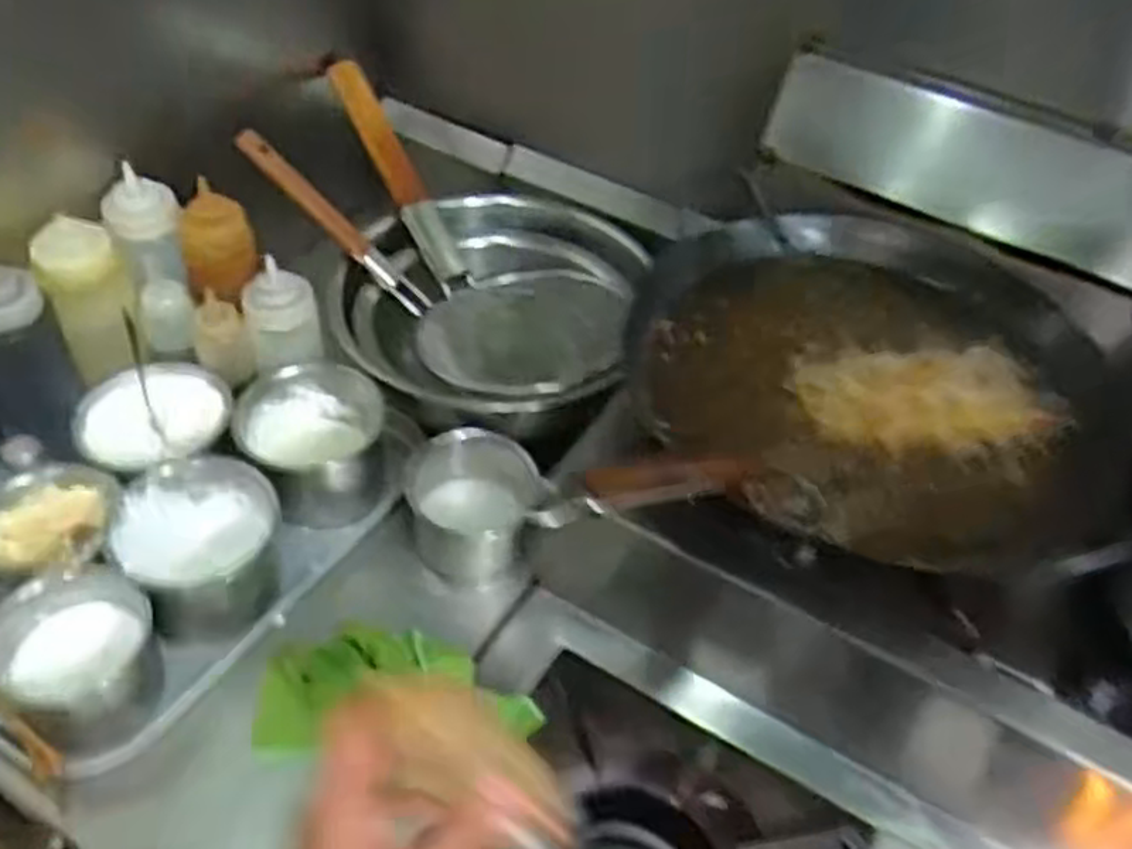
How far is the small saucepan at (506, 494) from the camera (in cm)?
89.1
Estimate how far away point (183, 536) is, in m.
0.80
